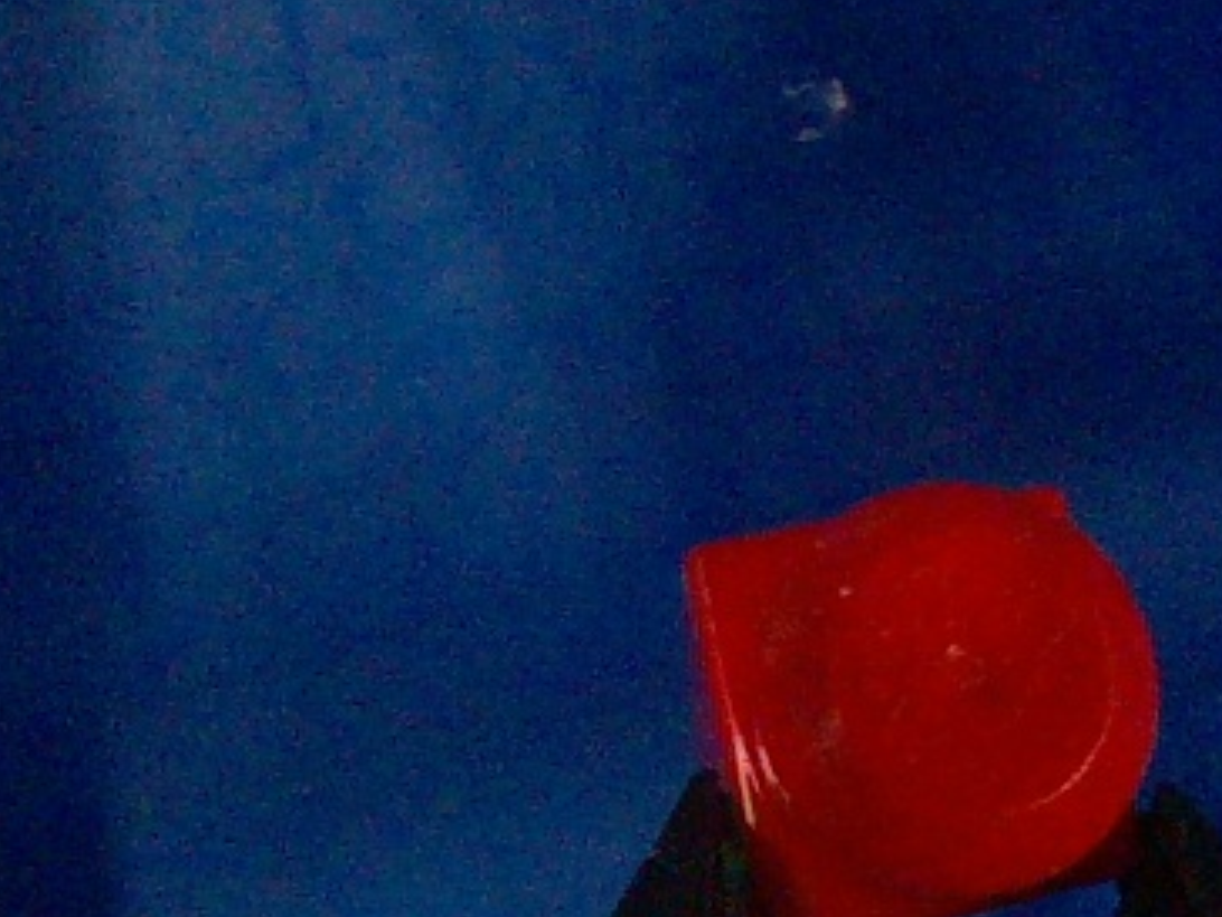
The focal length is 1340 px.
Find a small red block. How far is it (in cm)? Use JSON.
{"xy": [931, 673], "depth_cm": 8.9}
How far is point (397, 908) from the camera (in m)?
0.23
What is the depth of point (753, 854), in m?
0.09
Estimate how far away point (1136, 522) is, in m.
0.28
